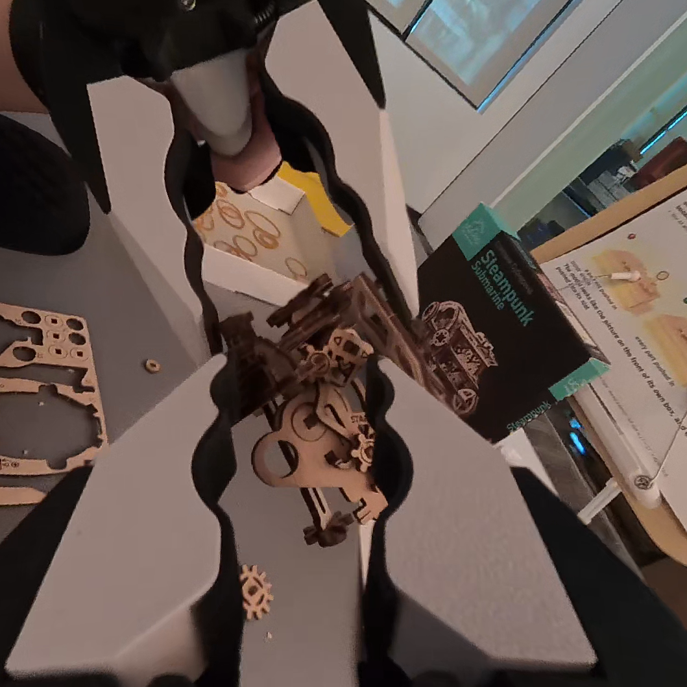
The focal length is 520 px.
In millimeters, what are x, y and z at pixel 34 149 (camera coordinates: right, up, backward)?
(-226, 136, -383)

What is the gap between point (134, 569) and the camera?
6.9cm

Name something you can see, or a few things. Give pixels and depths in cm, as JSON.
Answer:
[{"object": "table", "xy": [106, 318], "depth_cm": 34.7}]

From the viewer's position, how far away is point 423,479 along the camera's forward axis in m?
0.09

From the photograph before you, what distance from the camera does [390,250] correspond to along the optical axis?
0.548 feet

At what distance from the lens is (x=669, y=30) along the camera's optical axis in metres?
3.02

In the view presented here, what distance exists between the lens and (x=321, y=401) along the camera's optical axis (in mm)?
144

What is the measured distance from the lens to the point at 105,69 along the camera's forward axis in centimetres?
16.9

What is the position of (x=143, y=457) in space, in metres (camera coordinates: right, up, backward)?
(-0.037, -0.022, -0.092)

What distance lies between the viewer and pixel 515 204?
3.65m

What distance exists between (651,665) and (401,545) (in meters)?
0.03

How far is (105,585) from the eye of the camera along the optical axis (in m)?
0.07
